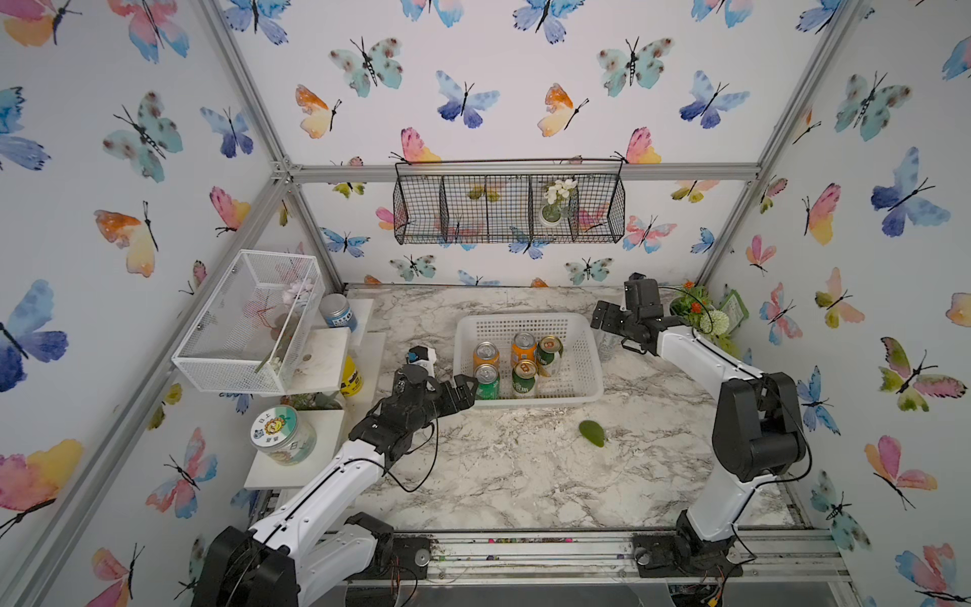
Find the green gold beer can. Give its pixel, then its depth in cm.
(524, 371), 89.3 cm
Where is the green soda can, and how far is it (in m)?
(487, 384), 0.880 m
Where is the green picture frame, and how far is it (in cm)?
(737, 311), 109.1 cm
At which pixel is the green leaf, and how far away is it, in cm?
(591, 430), 91.9 cm
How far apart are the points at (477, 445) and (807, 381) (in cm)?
74.9
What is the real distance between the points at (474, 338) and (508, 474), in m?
0.37
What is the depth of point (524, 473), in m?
0.86
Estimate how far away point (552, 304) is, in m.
1.19
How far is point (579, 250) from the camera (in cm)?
115.9
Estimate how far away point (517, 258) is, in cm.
117.5
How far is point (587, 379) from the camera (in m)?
0.94
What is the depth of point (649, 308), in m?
0.75
